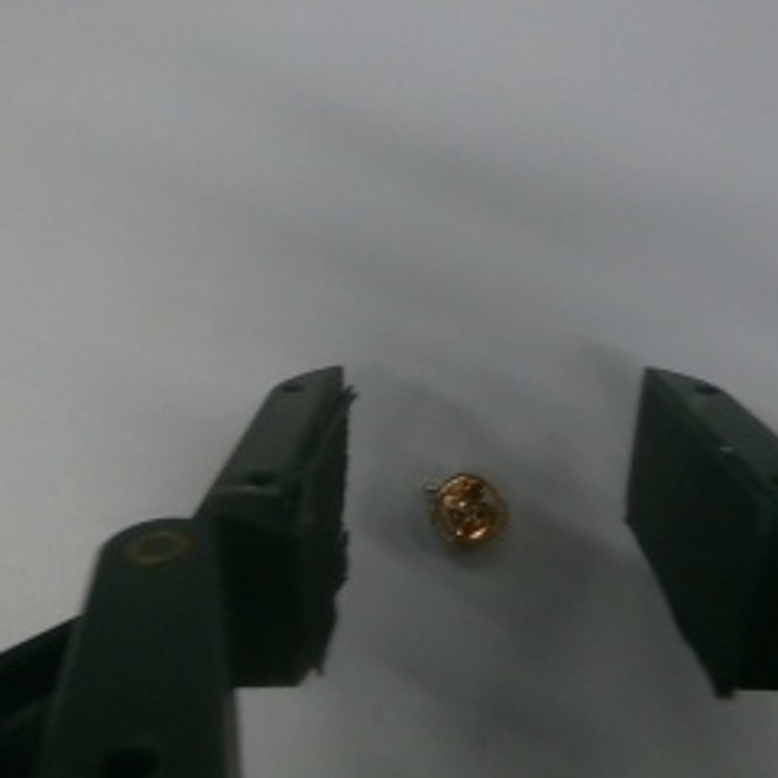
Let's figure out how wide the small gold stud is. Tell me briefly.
Just about 12 mm.
